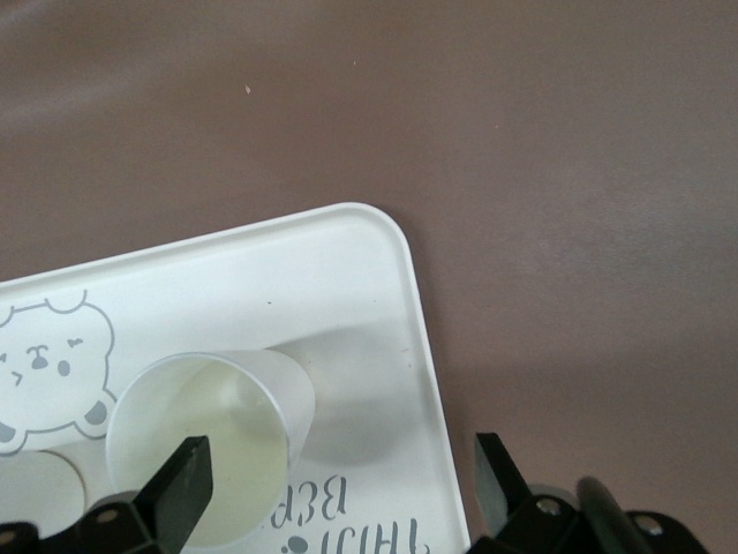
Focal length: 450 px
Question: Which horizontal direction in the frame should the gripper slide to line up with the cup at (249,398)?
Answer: left

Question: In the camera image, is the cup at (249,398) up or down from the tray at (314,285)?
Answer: down

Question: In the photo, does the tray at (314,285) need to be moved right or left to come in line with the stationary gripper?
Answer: right

